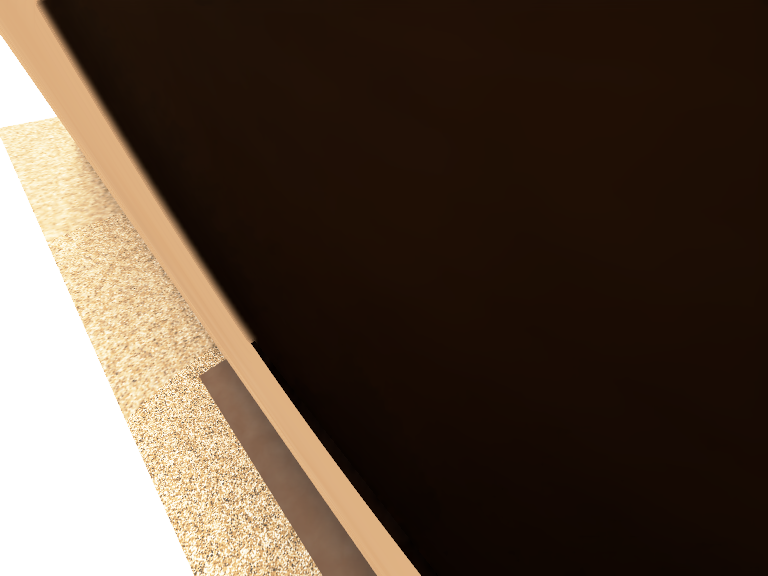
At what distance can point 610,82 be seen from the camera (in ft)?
0.200

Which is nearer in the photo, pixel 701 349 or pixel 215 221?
pixel 701 349

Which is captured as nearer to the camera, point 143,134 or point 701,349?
point 701,349

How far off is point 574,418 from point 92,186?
3.484m

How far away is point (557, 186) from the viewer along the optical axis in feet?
0.256

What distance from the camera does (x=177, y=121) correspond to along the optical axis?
0.988 feet

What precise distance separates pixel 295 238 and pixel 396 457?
0.263 meters

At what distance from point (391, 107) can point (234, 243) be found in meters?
0.349

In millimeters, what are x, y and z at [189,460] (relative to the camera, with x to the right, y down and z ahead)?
(-836, 741, 1339)

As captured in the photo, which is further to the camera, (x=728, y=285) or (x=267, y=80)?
(x=267, y=80)

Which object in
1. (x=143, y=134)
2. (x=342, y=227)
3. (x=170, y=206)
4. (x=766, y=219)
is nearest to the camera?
(x=766, y=219)

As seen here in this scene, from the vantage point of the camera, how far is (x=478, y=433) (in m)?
0.175

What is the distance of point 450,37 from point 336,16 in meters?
0.046

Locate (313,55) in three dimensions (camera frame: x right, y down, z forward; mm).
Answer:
(-27, -88, 118)

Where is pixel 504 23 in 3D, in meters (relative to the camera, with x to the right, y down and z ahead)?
(0.027, -0.058, 0.069)

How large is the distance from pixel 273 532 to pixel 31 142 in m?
3.941

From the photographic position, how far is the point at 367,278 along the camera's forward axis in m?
0.178

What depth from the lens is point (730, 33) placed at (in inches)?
1.90

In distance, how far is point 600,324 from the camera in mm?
88

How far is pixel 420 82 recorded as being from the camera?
0.091 meters

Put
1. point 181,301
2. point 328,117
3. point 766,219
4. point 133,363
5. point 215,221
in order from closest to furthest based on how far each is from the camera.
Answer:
point 766,219 < point 328,117 < point 215,221 < point 133,363 < point 181,301

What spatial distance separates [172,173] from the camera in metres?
0.464
